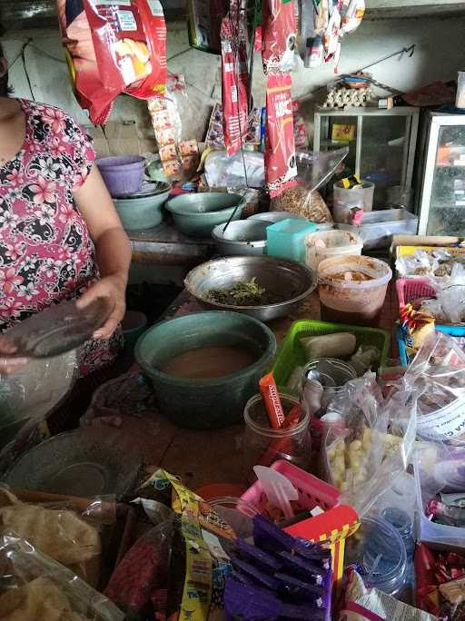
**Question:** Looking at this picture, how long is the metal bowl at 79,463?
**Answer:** 0.23 m

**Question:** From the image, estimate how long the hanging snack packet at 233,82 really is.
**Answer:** 0.39 m

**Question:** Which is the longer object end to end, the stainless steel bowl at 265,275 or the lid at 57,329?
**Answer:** The stainless steel bowl

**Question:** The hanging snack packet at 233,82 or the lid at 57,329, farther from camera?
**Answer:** The hanging snack packet

